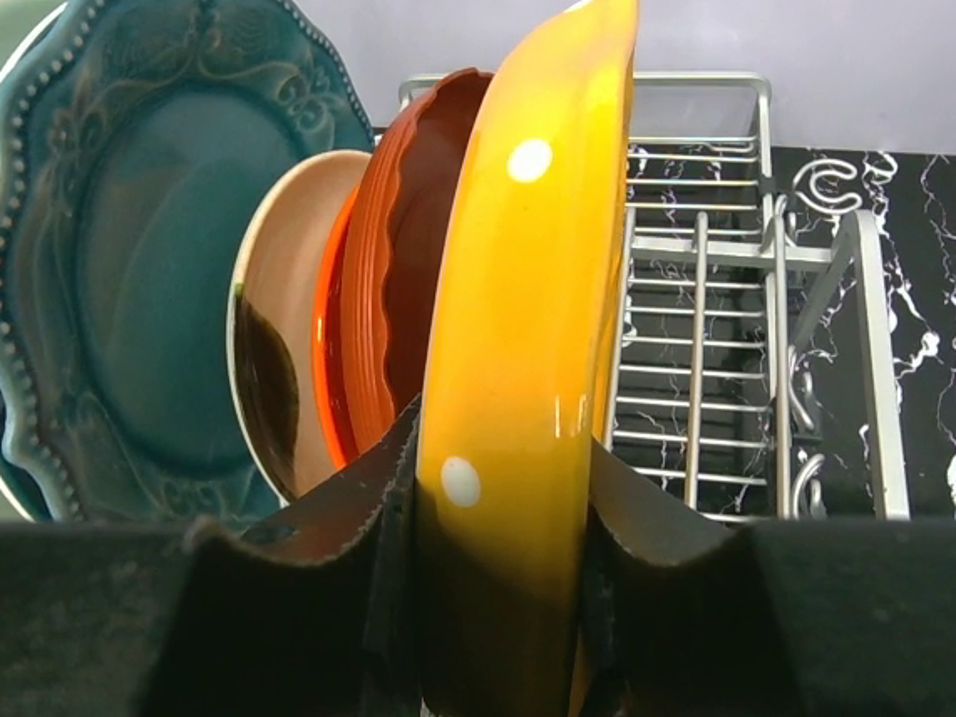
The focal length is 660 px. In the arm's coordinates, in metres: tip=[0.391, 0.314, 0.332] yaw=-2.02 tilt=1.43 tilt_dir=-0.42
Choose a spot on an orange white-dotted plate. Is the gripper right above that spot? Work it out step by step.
Orange white-dotted plate: at (524, 312)
Spot straight below the gripper: (577, 620)
Error right in the image ~ 0.015 m, ignoring height (the point only appears left of the landing spot because of the viewpoint)
Error up in the image ~ -0.011 m, ignoring height (the point only appears above the landing spot because of the viewpoint)
Image right, in the arm's axes = (cos(yaw), sin(yaw)) = (cos(-2.02), sin(-2.02)) = (-0.434, -0.901)
Image up, in the arm's axes = (-sin(yaw), cos(yaw)) = (0.901, -0.434)
Move = error right * image right + error up * image up = 0.015 * (-0.434, -0.901) + (-0.011) * (0.901, -0.434) = (-0.016, -0.009) m
Goal = tip + move = (0.391, 0.314) + (-0.016, -0.009) = (0.375, 0.305) m
Length of the move = sqrt((-0.016)**2 + (-0.009)**2) = 0.018 m
Lined up (within 0.02 m)? 0.018 < 0.02, so yes
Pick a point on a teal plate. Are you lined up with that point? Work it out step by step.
Teal plate: at (181, 84)
Spot straight below the gripper: (577, 620)
Error right in the image ~ -0.092 m
Error up in the image ~ 0.105 m
Image right, in the arm's axes = (cos(yaw), sin(yaw)) = (cos(-2.02), sin(-2.02)) = (-0.434, -0.901)
Image up, in the arm's axes = (-sin(yaw), cos(yaw)) = (0.901, -0.434)
Move = error right * image right + error up * image up = -0.092 * (-0.434, -0.901) + 0.105 * (0.901, -0.434) = (0.135, 0.037) m
Goal = tip + move = (0.391, 0.314) + (0.135, 0.037) = (0.526, 0.351) m
Length of the move = sqrt(0.135**2 + 0.037**2) = 0.140 m
Lined up (within 0.02 m)? 0.140 >= 0.02, so no
